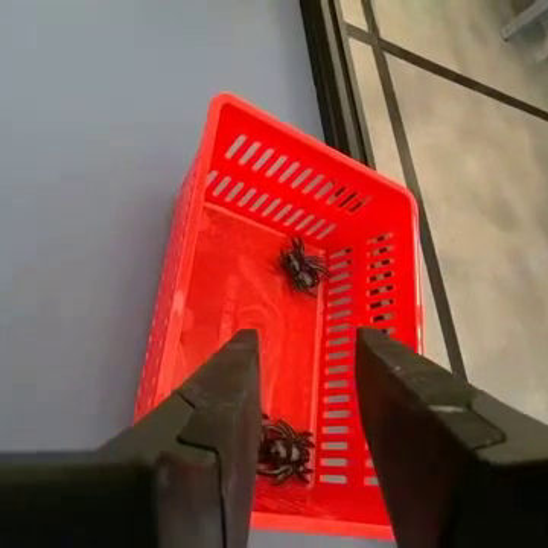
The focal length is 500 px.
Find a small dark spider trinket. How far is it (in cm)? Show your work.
Position in the image: (283, 446)
Endpoints: (283, 481), (289, 423)
Size in pixels = sqrt((289 - 283)^2 + (481 - 423)^2) = 58 px
Real size: about 2.4 cm
Depth = focal length * real size / size in pixels = 500 * 2.4 / 58 = 20.7 cm
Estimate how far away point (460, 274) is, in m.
1.73
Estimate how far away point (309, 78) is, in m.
0.32
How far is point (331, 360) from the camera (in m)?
0.24
